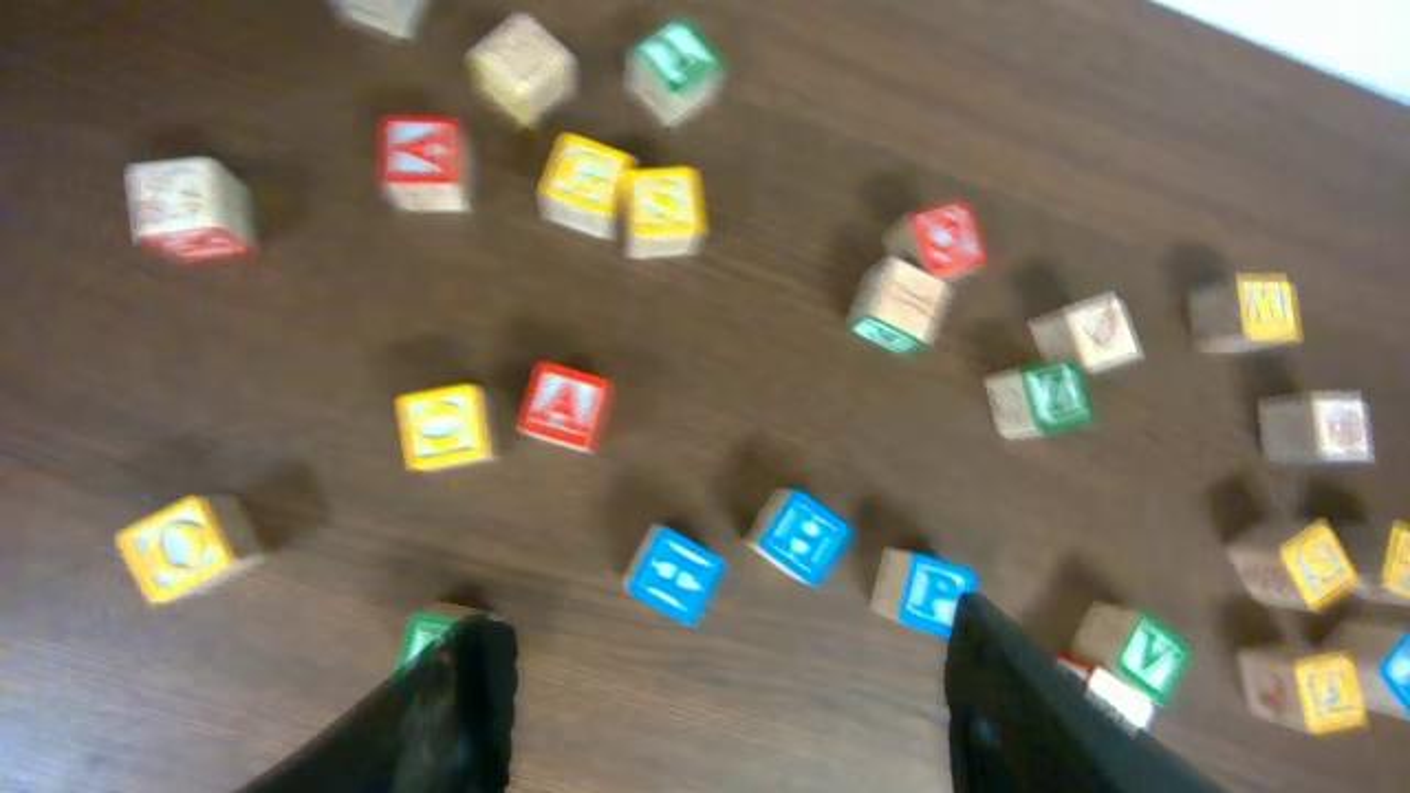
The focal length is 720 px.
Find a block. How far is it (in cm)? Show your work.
Location: (188, 199)
Opposite edges: (183, 159), (197, 262)
Size in the image = √((197 - 183)² + (262 - 159)²) = 104 px
True size ≈ 4.2 cm
Depth = focal length · true size / size in the image = 720 · 4.2 / 104 = 29.1 cm
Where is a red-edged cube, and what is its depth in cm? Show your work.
Location: (569, 395)
Opposite edges: (525, 395), (605, 418)
Size in the image = √((605 - 525)² + (418 - 395)²) = 83 px
True size ≈ 3.4 cm
Depth = focal length · true size / size in the image = 720 · 3.4 / 83 = 29.5 cm
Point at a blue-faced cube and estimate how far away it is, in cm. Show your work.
Location: (800, 538)
Opposite edges: (778, 567), (823, 504)
Size in the image = √((823 - 778)² + (567 - 504)²) = 77 px
True size ≈ 3.3 cm
Depth = focal length · true size / size in the image = 720 · 3.3 / 77 = 30.9 cm
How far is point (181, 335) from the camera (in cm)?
30.6
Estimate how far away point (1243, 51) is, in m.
0.415
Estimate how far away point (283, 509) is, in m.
0.302
